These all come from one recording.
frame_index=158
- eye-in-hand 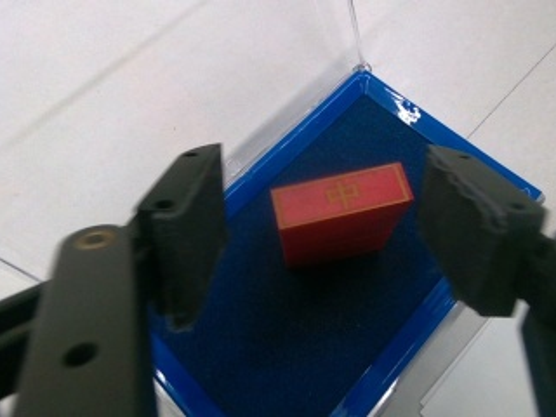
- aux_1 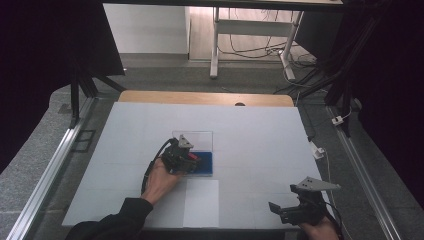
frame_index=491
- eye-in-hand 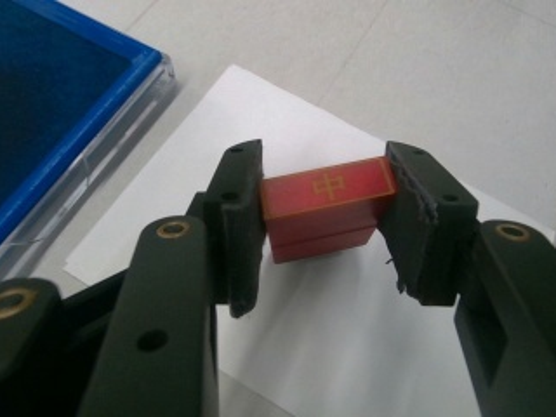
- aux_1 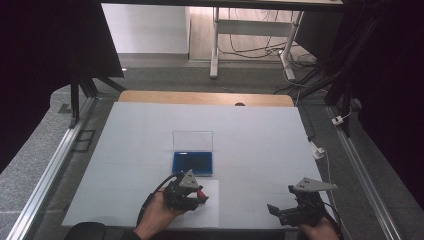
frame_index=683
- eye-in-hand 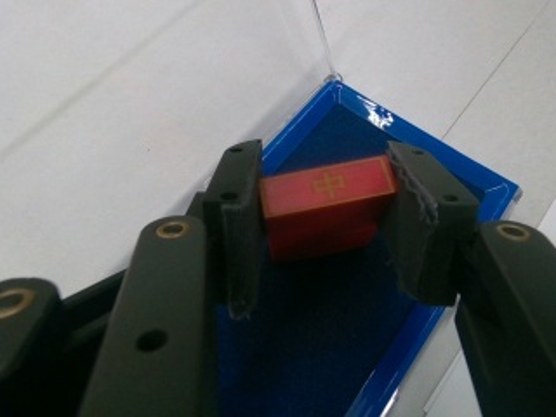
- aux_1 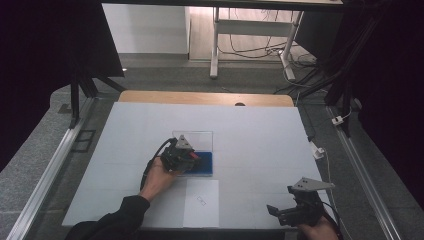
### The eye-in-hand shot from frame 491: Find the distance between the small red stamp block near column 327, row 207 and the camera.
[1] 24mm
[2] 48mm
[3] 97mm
3

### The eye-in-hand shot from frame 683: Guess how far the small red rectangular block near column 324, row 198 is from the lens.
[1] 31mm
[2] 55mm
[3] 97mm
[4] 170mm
3

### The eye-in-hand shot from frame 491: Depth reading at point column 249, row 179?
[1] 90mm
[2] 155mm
1

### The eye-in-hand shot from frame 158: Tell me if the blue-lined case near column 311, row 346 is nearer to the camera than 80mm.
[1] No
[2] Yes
1

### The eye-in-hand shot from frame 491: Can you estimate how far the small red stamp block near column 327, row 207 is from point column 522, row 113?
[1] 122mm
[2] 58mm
1

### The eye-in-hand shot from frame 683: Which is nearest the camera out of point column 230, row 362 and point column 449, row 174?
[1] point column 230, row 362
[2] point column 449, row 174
2

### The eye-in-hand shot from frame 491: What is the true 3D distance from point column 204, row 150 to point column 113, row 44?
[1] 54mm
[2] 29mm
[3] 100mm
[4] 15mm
1

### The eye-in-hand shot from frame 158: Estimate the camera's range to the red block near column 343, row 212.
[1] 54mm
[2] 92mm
2

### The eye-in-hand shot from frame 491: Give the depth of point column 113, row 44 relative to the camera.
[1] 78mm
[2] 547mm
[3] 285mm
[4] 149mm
4

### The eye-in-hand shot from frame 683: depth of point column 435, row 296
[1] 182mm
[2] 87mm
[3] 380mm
2

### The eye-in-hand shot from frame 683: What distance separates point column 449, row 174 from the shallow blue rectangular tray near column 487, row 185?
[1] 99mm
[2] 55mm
2

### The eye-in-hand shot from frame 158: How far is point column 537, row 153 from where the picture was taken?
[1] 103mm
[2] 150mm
2

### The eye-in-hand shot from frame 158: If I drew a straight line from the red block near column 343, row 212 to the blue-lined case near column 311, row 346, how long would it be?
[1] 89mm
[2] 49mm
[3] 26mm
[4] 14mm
2

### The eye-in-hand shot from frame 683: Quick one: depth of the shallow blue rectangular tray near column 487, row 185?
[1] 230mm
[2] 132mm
2

